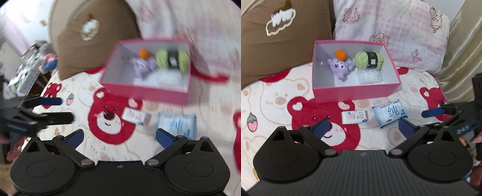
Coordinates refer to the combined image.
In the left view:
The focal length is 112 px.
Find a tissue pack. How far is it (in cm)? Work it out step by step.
Location: (136, 117)
Edge pixels: (122, 112), (148, 121)
Apparent span = sqrt((148 - 122)^2 + (121 - 112)^2) = 28 px
Real span: about 9.6 cm
Distance from the camera = focal length * real span / apparent span = 112 * 9.6 / 28 = 38.4 cm
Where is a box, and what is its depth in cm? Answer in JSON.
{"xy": [144, 92], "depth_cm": 32.1}
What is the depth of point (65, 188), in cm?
3.6
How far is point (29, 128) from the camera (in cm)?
10.8
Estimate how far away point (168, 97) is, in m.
0.294
